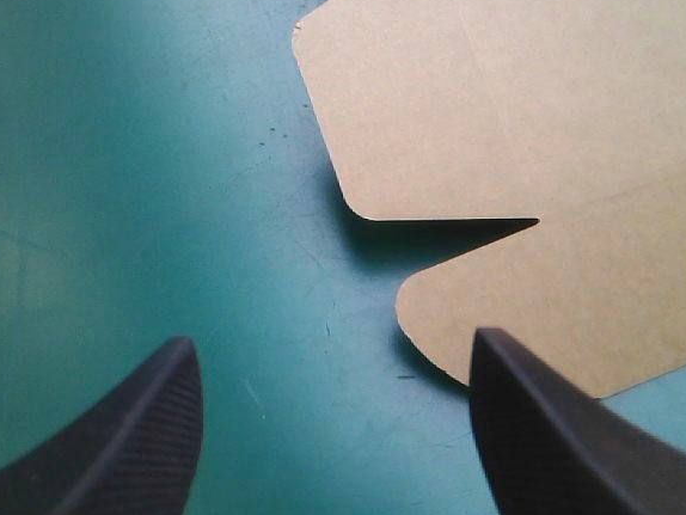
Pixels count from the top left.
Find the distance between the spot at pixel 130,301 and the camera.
It's about 0.357 m away.
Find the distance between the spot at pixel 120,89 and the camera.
It's about 0.417 m away.
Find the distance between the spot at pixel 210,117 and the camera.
It's about 0.404 m away.
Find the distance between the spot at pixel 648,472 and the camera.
It's about 0.071 m away.
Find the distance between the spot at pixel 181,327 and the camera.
It's about 0.349 m away.
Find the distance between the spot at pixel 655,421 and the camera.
It's about 0.317 m away.
